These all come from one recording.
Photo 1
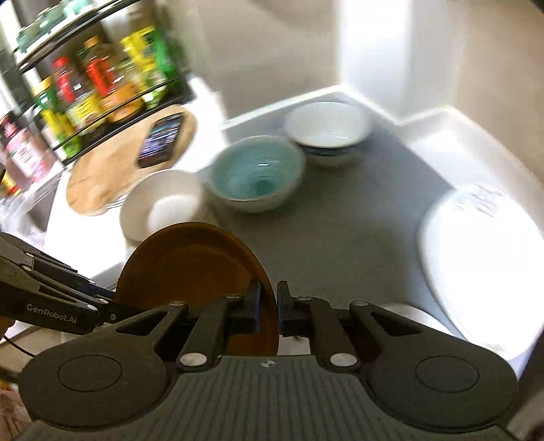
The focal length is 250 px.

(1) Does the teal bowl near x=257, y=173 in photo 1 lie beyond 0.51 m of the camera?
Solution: No
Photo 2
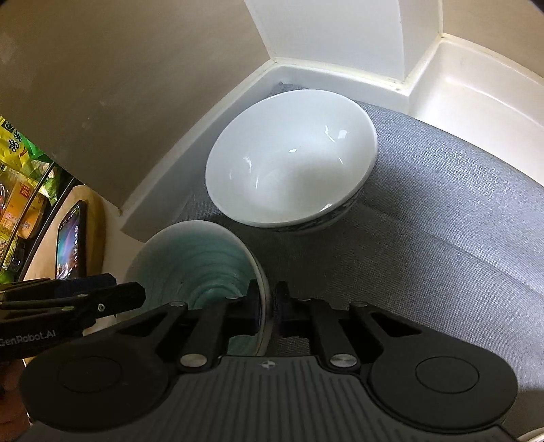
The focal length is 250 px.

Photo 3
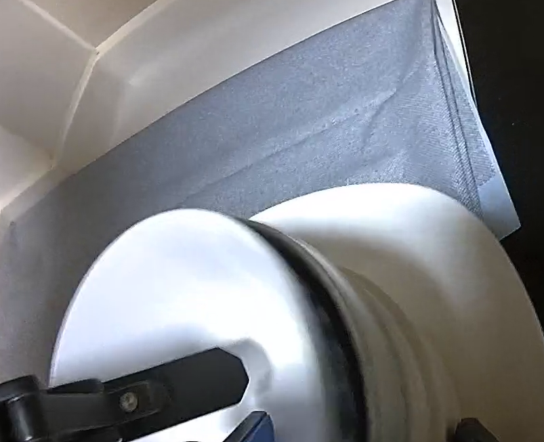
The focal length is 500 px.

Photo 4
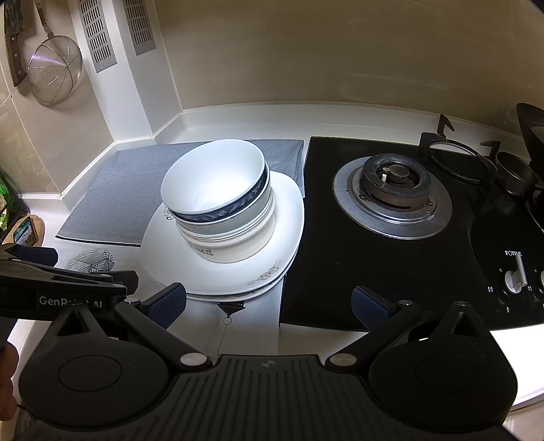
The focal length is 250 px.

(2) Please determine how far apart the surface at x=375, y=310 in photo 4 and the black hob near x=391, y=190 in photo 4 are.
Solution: 0.302 m
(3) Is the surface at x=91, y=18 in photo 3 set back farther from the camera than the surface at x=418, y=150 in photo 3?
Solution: Yes
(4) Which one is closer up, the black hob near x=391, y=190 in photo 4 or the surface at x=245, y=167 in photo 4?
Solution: The surface at x=245, y=167 in photo 4
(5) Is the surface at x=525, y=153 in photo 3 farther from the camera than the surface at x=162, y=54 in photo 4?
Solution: No
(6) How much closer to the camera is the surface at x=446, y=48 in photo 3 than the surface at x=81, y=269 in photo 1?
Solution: 0.045 m
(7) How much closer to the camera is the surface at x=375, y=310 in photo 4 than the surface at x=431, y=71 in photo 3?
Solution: 0.168 m
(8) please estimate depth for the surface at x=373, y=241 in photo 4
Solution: 0.346 m
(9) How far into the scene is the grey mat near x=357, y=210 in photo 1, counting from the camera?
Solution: 0.318 m
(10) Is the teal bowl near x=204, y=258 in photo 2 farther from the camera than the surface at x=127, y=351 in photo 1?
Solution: Yes
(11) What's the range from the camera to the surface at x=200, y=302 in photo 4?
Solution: 0.314 m
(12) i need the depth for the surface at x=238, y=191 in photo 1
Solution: 0.355 m
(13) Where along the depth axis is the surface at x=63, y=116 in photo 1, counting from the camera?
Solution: 0.436 m
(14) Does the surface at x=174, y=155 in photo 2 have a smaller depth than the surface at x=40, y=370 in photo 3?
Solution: Yes
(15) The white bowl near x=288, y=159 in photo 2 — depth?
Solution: 0.197 m
